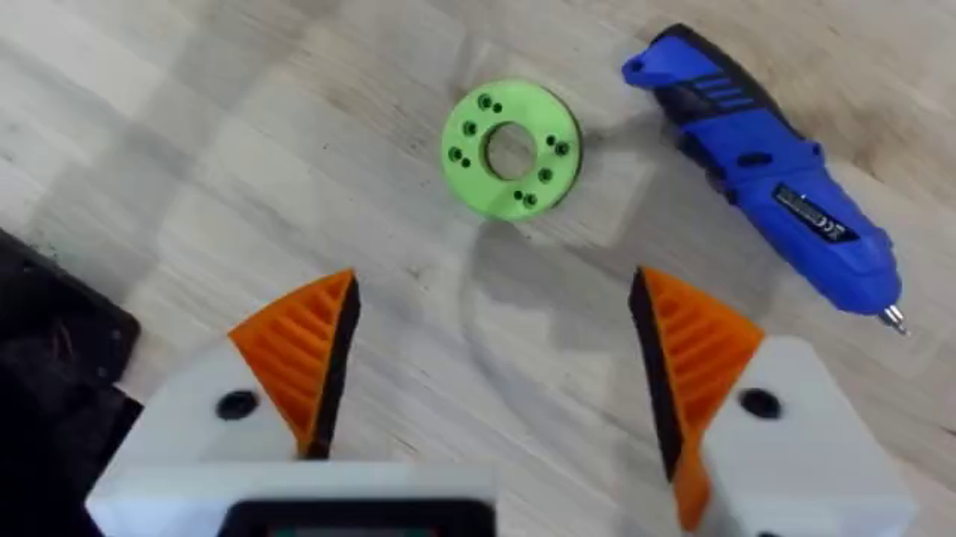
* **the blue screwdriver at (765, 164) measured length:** 0.20 meters.
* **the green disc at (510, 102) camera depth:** 0.34 meters.
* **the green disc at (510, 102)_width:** 0.09 meters.
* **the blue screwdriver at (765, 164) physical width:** 0.05 meters.
